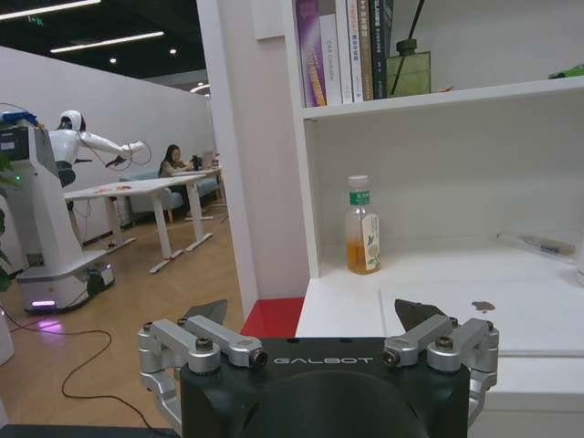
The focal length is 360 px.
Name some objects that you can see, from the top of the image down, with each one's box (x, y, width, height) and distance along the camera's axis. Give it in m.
- book: [297, 0, 29, 107]; 0.682 m
- book: [358, 0, 16, 101]; 0.696 m
- book: [370, 0, 23, 99]; 0.689 m
- book: [335, 0, 18, 103]; 0.681 m
- book: [347, 0, 16, 102]; 0.703 m
- book: [319, 14, 23, 91]; 0.704 m
- green glass diffuser bottle: [387, 38, 44, 59]; 0.732 m
- blue sofa: [120, 170, 99, 44]; 5.012 m
- white table: [65, 174, 147, 100]; 3.223 m
- plastic juice bottle: [345, 175, 36, 100]; 0.722 m
- white table: [297, 238, 287, 200]; 0.549 m

